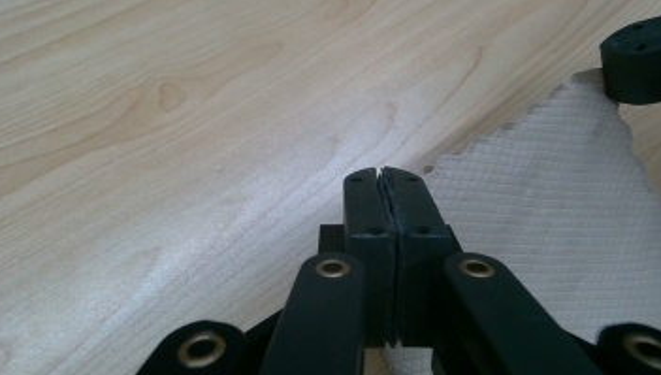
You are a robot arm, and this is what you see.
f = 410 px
> the depth at the cloth located at [543, 206] (cm)? Just the number.
15.4
> Please estimate how far the spot at [187, 219] lies from the cloth located at [543, 206]. I need it in cm. Just the number.
13.6
> How far away does the spot at [100, 302] sit from the point where this was shot (cm)? Just the number.
14.0
